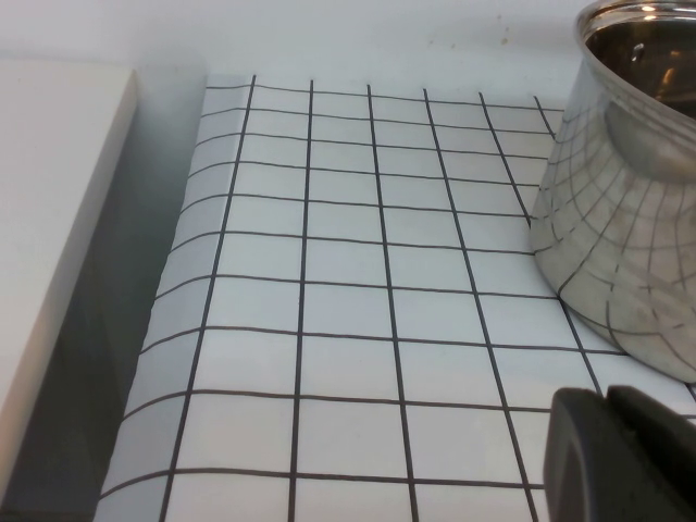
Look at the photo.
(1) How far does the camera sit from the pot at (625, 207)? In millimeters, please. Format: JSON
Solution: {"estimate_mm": 315}
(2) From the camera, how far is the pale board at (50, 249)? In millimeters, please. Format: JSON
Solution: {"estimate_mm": 379}
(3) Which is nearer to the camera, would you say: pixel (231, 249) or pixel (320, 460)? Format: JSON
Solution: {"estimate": "pixel (320, 460)"}
